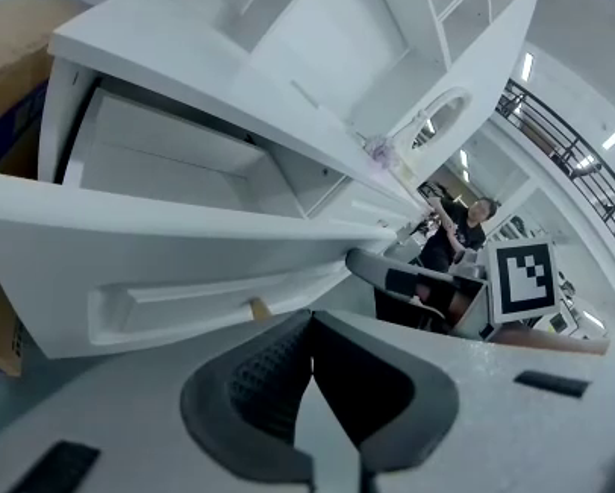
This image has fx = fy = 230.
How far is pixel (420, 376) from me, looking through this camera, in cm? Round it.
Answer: 6 centimeters.
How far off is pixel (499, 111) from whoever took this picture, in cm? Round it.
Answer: 295 centimeters.
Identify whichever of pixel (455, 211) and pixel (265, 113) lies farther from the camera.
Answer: Pixel (455, 211).
